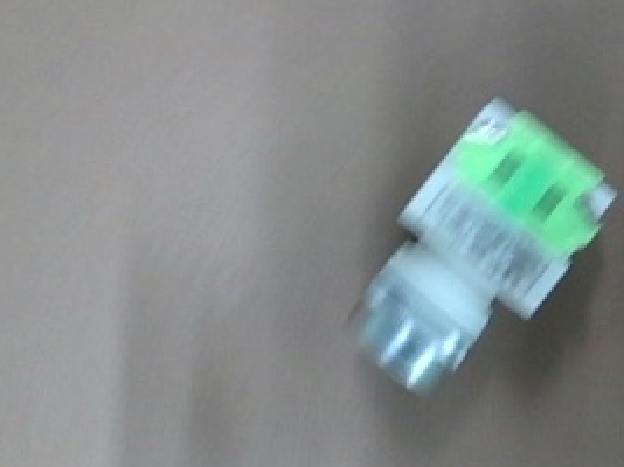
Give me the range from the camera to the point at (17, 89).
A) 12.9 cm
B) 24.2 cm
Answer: B
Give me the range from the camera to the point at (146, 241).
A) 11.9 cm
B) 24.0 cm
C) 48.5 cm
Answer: B
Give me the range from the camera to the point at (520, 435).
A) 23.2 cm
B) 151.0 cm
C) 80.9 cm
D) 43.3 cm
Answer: A
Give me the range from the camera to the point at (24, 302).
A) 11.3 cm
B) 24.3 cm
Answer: B
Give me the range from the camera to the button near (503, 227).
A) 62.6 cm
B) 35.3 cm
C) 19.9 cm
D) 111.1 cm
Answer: C
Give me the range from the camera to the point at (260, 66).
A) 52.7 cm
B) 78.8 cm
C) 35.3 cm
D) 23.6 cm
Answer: D
